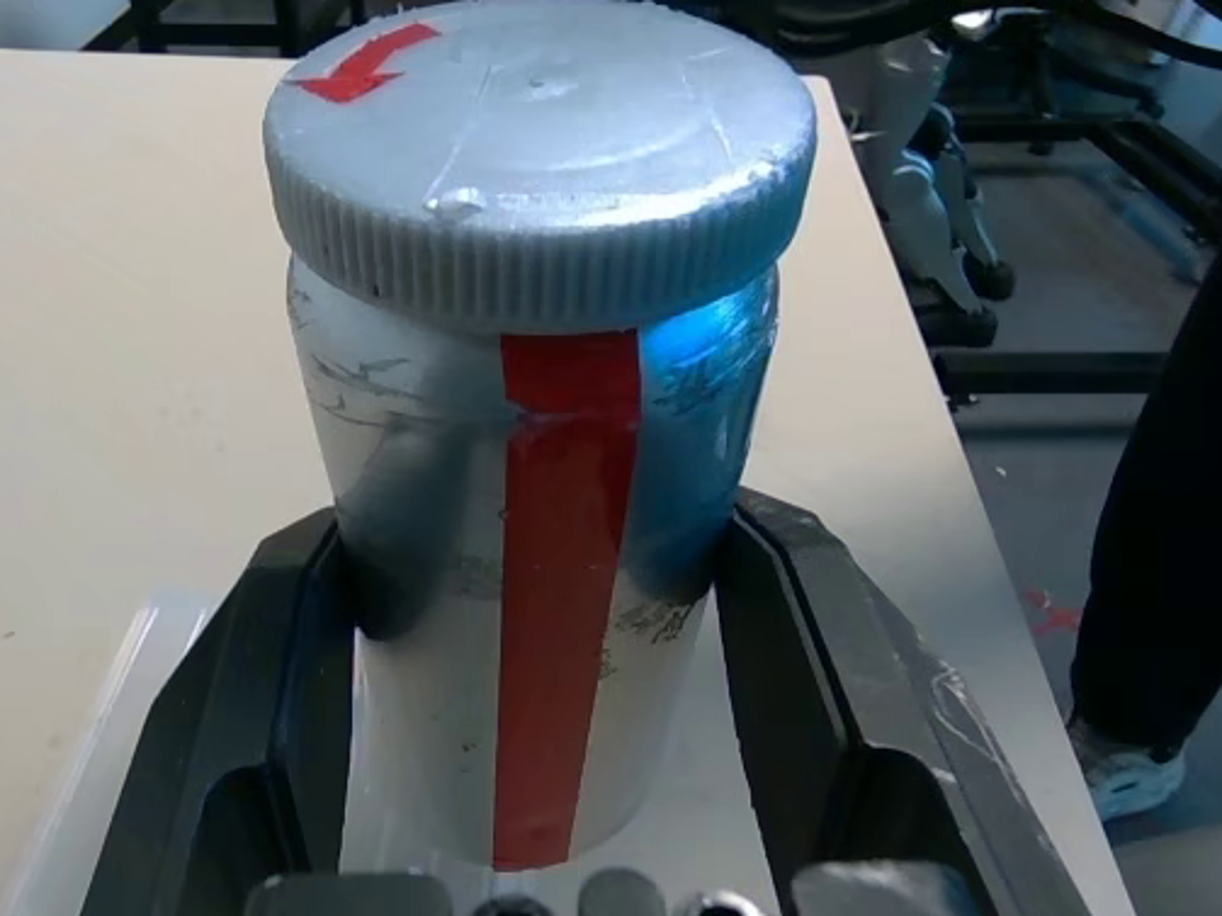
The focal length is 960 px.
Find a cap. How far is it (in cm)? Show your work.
Position in the image: (535, 161)
Edges: (268, 162), (810, 162)
Apparent span = 810 - 268 = 542 px
Real span ≈ 4.5 cm
Distance = focal length · real span / apparent span = 960 · 4.5 / 542 = 8.0 cm
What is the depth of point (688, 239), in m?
0.075
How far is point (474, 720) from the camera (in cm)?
11.9
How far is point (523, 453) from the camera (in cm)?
8.8
